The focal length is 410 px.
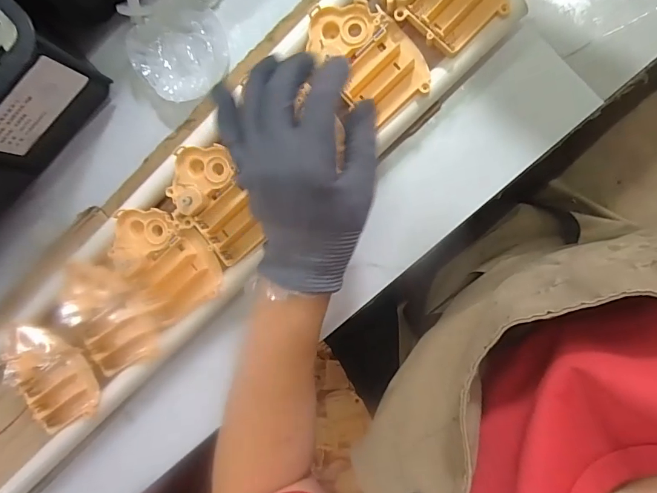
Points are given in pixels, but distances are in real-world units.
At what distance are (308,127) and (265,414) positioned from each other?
0.200 m

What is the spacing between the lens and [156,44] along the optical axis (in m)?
0.369

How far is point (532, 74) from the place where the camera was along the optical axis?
32.8 cm

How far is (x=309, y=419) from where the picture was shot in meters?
0.309

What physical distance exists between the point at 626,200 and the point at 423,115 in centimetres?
25.4

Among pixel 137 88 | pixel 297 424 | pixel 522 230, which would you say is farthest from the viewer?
pixel 522 230

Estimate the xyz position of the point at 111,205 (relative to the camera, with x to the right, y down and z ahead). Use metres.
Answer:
(-0.202, -0.038, 0.384)

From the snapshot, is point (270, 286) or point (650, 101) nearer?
point (270, 286)

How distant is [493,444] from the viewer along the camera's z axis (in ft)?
0.638

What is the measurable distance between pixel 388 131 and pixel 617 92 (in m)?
0.184

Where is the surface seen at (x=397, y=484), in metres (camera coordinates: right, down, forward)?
(0.034, 0.117, 0.203)

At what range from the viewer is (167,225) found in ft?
1.124

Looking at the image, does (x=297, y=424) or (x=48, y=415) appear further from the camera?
(x=48, y=415)

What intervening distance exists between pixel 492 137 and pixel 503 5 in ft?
0.315

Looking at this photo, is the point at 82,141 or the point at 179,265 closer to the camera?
the point at 179,265

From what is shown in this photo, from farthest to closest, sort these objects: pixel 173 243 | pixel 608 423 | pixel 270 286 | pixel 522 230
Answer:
pixel 522 230
pixel 173 243
pixel 270 286
pixel 608 423

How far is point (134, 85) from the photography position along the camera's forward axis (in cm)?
37.7

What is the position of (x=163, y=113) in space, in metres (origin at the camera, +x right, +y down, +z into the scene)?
(-0.151, -0.122, 0.377)

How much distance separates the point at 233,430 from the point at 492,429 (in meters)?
0.180

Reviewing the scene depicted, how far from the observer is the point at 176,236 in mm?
338

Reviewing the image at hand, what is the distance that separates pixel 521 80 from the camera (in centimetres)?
33.1

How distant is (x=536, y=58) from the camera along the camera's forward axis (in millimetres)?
325

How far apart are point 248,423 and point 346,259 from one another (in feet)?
0.453
